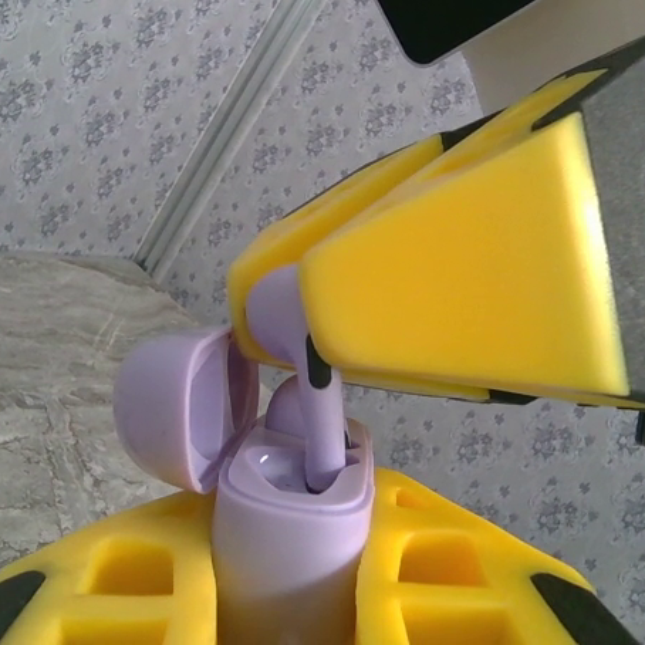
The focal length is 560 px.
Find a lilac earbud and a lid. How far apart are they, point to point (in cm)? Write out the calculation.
Lilac earbud: at (276, 318), depth ≈ 8.1 cm
Lid: at (185, 388), depth ≈ 6.8 cm
Offset across the image ≈ 1.4 cm
Depth offset = 8.1 - 6.8 = 1.3 cm
Straight-line distance = √(offset across the image² + depth offset²) = √(1.4² + 1.3²) = 1.9 cm
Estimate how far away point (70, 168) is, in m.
0.672
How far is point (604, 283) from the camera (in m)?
0.067
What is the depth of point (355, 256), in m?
0.071
